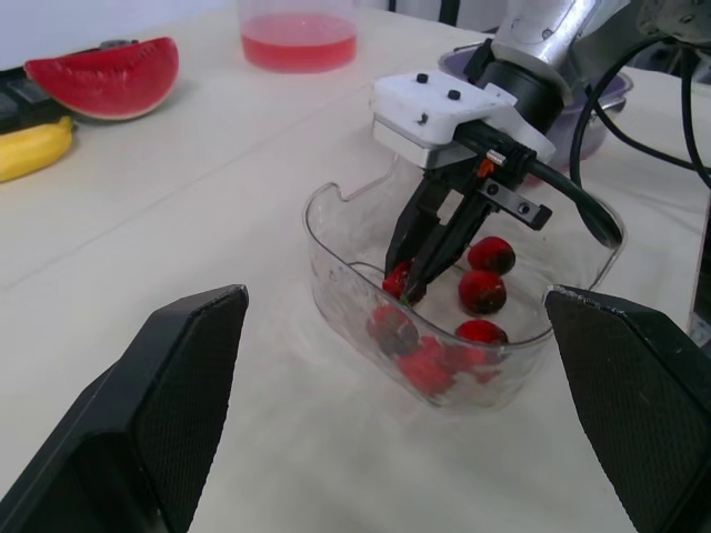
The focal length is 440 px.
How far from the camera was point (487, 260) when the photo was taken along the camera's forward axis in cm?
29.4

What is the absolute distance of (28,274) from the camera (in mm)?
293

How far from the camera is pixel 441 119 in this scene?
0.180 meters

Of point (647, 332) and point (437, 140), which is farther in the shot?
point (437, 140)

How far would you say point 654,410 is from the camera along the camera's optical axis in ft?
0.212

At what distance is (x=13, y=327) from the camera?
26.0 cm

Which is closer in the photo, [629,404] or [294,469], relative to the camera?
[629,404]

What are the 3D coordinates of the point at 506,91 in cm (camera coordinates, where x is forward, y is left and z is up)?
(23.2, -8.0, 9.4)

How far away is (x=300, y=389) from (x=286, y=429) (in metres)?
0.024

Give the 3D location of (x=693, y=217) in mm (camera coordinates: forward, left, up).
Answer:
(376, -293, 43)

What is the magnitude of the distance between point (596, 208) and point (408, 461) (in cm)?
15.3

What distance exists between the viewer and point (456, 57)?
1.419 ft

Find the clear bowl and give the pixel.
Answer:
[334,261]

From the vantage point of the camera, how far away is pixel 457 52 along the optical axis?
1.426ft

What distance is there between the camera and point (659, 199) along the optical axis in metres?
0.389

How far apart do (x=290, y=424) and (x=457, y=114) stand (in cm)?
17.0

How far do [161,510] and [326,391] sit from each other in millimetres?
181

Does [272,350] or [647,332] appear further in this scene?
[272,350]
